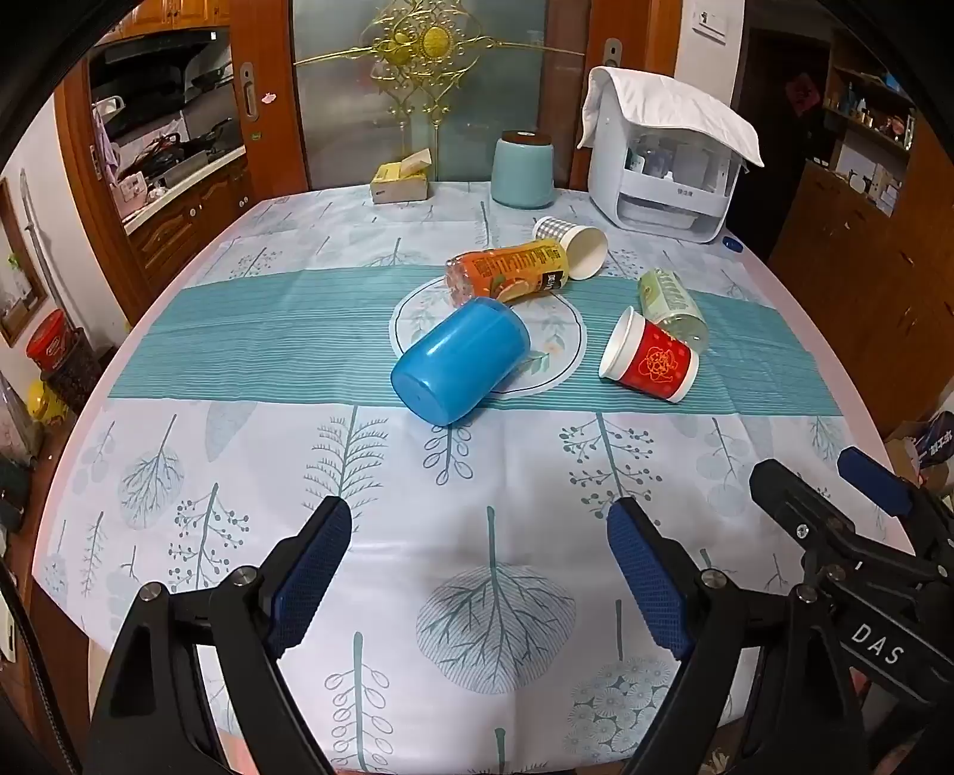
- Please estimate the real-world length of the blue cup at <452, 367>, taking its longest visible dimension.
- 4 inches.
- is the blue cup at <452, 367> over 1.5 inches wide
- Yes.
- What's the length of the vector from the blue cup at <452, 367> to the teal canister at <522, 179>?
- 18 inches.
- How far back from the lens is the blue cup at <452, 367>?
- 10 inches.
